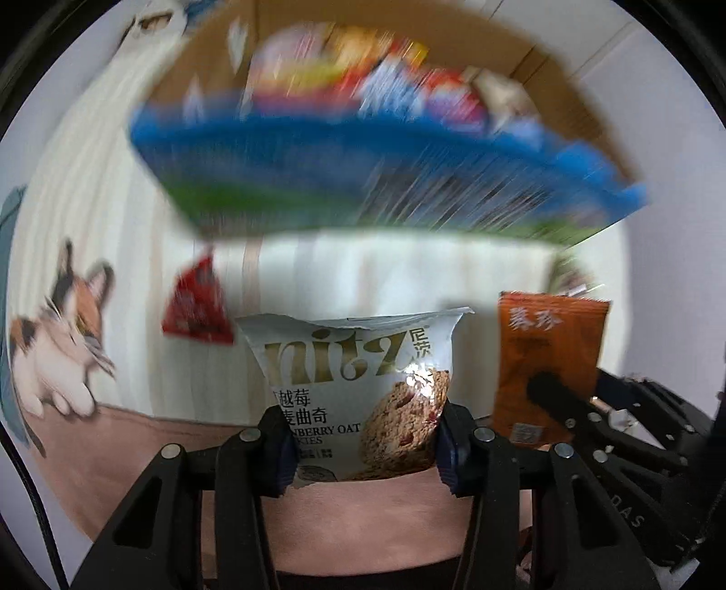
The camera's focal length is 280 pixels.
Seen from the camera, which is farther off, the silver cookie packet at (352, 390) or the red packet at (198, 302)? The red packet.
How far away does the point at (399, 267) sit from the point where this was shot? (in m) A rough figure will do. Approx. 0.18m.
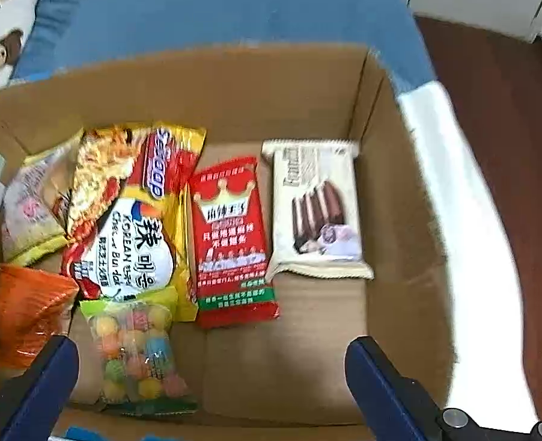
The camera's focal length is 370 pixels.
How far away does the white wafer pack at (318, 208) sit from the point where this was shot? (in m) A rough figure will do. Approx. 0.27m.
